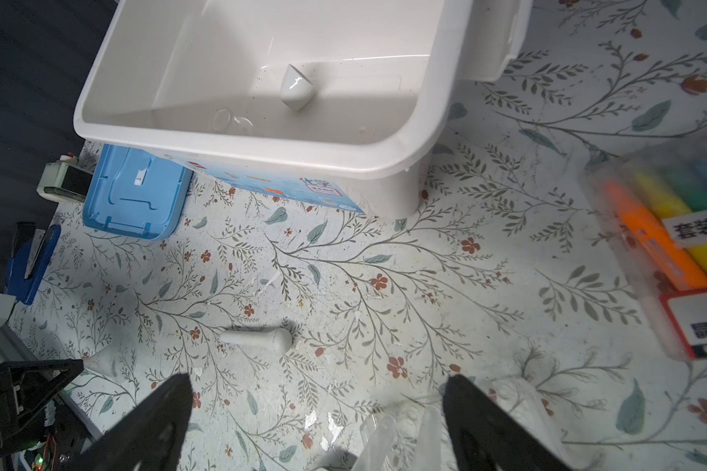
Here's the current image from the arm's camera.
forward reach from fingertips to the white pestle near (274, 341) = 14.7 centimetres.
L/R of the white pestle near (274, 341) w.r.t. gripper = Left.
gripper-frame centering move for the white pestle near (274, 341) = Left: 4.3 centimetres; down: 13.5 centimetres.
